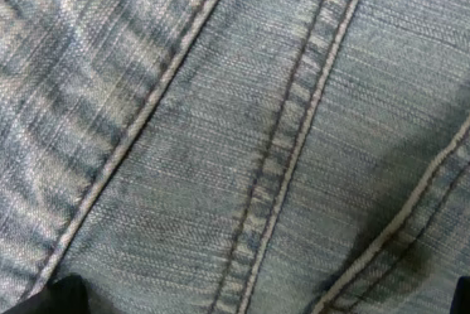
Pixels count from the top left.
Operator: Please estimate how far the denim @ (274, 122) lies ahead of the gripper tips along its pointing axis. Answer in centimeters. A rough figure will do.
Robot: 2 centimeters
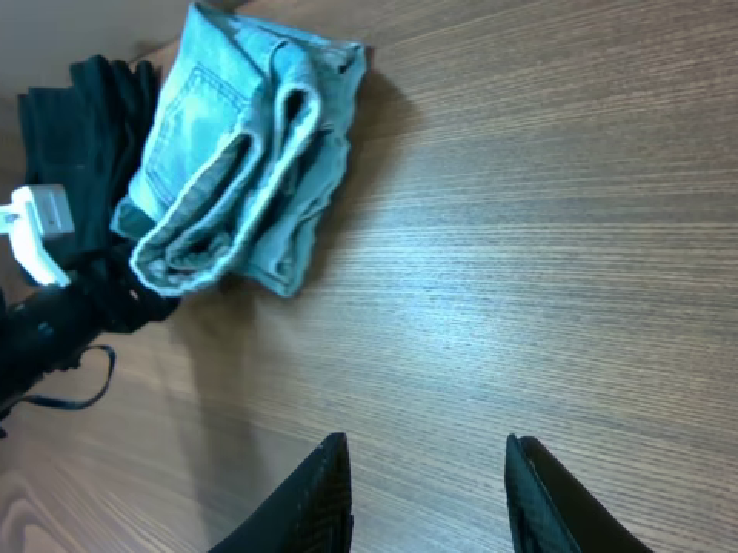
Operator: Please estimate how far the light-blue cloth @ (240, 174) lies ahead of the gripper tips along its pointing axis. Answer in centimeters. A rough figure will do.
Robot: 26 centimeters
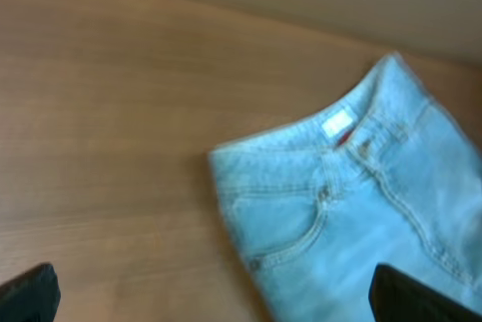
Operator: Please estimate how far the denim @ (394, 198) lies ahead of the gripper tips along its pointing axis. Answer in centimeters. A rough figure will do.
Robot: 23 centimeters
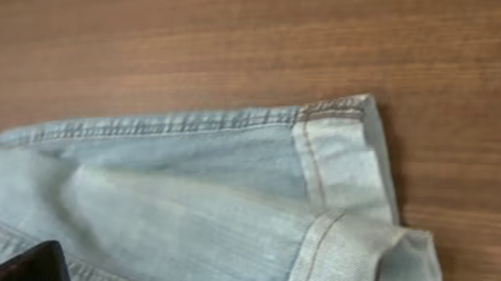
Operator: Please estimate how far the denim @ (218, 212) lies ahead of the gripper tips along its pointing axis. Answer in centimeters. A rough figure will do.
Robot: 11 centimeters
